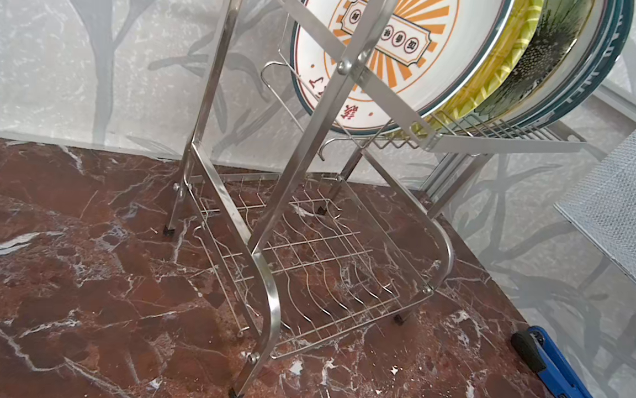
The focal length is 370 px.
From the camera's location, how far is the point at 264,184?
2.294ft

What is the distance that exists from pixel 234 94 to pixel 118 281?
36.1 cm

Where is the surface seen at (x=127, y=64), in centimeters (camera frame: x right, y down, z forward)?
(-28.6, -18.6, 52.9)

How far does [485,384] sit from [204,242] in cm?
48.2

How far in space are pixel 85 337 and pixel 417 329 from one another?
19.24 inches

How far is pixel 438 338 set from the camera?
0.63 meters

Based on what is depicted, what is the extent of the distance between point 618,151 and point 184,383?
0.75 meters

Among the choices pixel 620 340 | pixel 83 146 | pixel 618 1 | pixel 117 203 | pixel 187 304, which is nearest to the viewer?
pixel 618 1

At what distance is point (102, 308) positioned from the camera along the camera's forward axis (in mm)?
378

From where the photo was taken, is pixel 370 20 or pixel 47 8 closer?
pixel 370 20

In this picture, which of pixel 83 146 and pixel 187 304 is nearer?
pixel 187 304

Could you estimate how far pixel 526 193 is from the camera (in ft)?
2.93

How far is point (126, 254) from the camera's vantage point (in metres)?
0.44

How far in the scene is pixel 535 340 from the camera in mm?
711

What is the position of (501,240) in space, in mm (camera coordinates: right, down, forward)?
(408, 92, 921)

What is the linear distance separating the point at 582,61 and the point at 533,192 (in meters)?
0.58

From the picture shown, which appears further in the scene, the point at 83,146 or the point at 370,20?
the point at 83,146

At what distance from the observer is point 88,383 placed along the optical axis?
0.32 meters

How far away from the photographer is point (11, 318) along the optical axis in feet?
1.06

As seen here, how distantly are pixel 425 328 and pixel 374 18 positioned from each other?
20.51 inches

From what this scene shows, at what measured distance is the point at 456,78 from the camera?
27.3 centimetres

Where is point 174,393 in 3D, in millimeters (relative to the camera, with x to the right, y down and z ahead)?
(-150, 190, 358)

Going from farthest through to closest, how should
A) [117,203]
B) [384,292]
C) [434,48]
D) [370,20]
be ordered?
[384,292]
[117,203]
[434,48]
[370,20]
